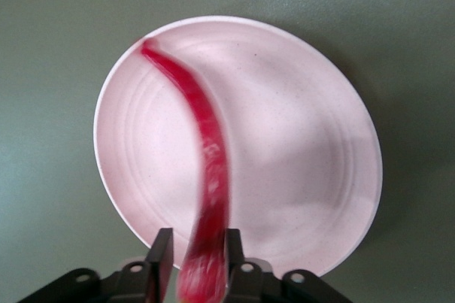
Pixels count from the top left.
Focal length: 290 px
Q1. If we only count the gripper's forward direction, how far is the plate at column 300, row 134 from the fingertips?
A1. 0.021 meters

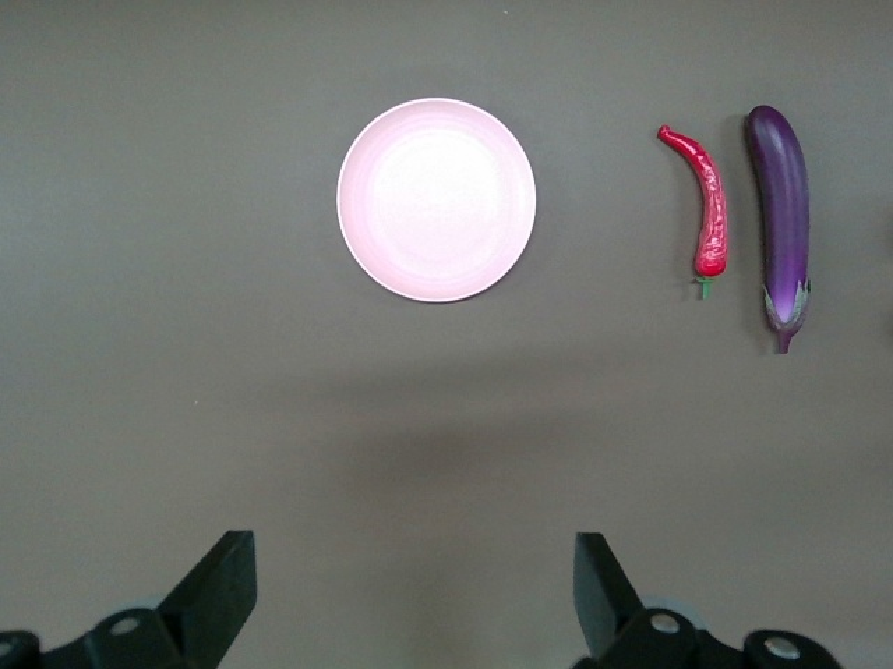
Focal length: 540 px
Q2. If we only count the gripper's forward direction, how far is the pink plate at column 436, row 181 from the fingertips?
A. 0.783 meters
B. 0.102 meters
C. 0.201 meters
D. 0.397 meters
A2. D.

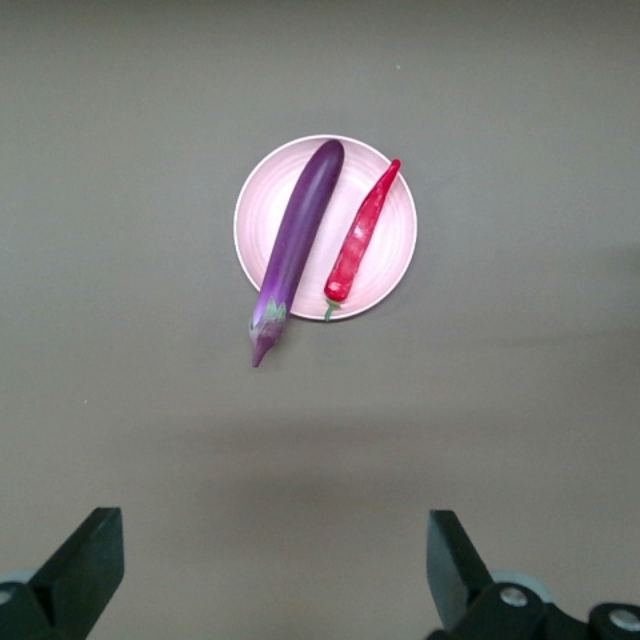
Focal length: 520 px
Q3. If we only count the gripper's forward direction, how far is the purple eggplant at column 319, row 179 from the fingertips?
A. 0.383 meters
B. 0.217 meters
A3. A.

